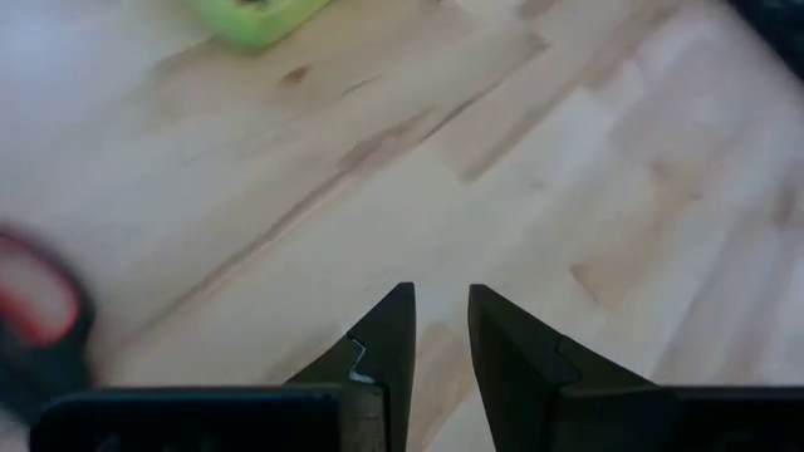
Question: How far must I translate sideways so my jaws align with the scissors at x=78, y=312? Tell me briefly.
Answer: Approximately 15.7 cm to the left.

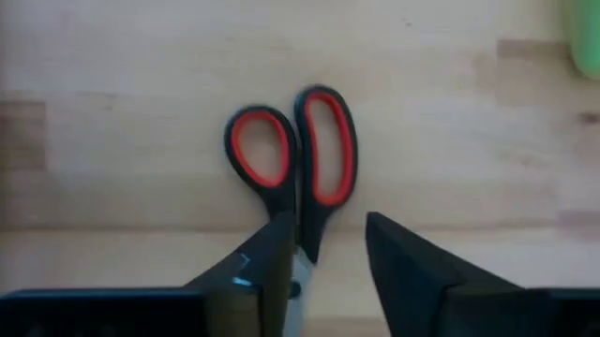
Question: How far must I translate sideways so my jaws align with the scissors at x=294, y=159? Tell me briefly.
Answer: Approximately 1.5 cm to the left.

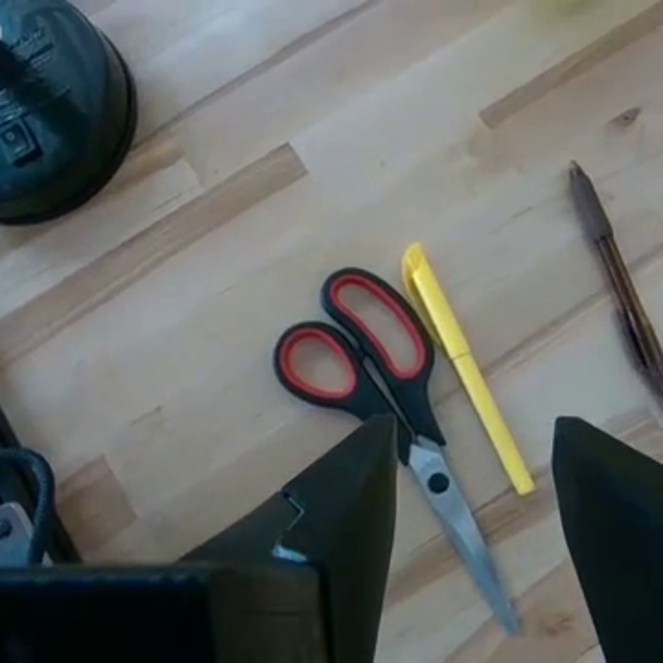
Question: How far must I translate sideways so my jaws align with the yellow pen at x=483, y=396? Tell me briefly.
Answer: Approximately 2.0 cm to the right.

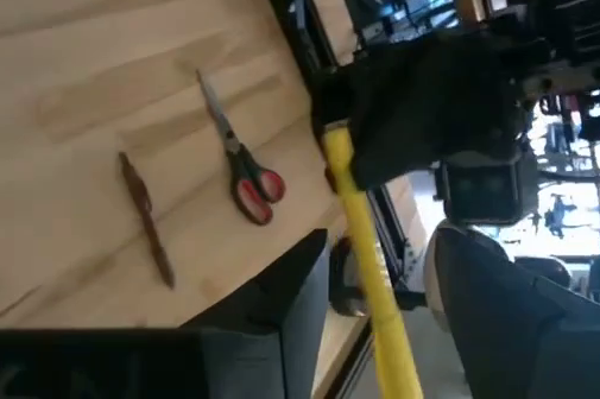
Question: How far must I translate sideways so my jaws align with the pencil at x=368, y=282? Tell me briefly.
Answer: Approximately 0.5 cm to the left.

